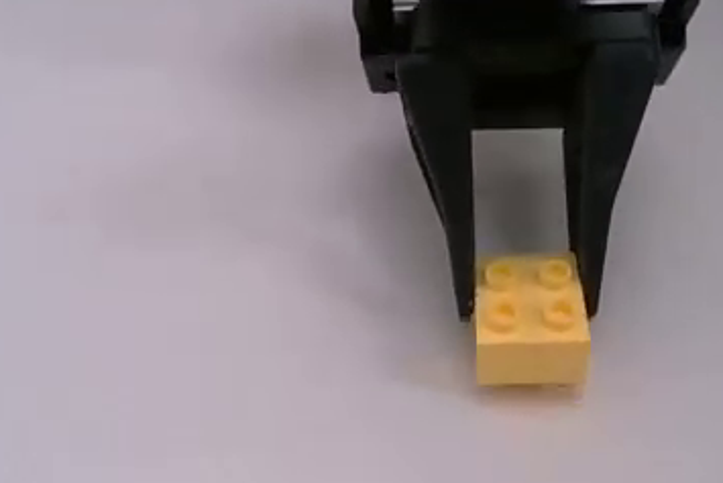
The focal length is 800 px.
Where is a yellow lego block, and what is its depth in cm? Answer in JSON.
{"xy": [532, 329], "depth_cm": 23.0}
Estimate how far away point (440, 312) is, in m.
0.271
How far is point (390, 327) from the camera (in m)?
0.268
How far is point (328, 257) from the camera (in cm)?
29.1
